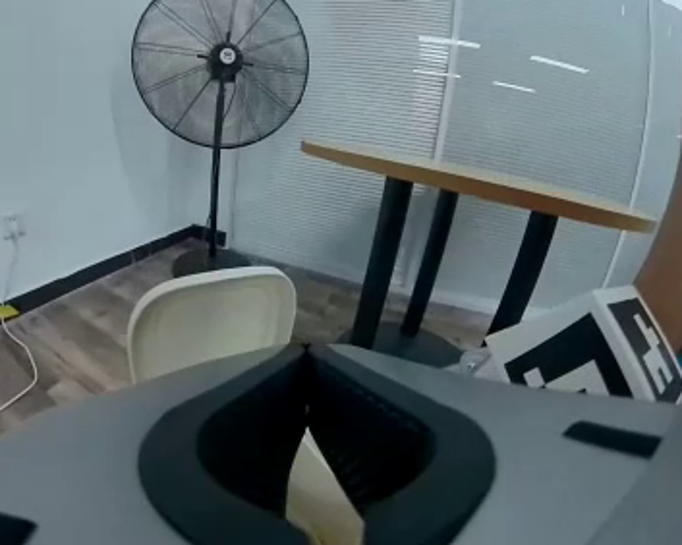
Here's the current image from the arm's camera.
1. Tell me if the surface at (186, 344) is beyond 10 centimetres from the camera. Write 1 for yes and 0 for no.
1
2. Tell me if the surface at (335, 151) is beyond 43 centimetres from the camera. Write 1 for yes and 0 for no.
1
3. Tell me if the surface at (118, 64) is beyond 40 centimetres from the camera. Write 1 for yes and 0 for no.
1
4. Tell me if the surface at (456, 86) is beyond 71 centimetres from the camera. Write 1 for yes and 0 for no.
1
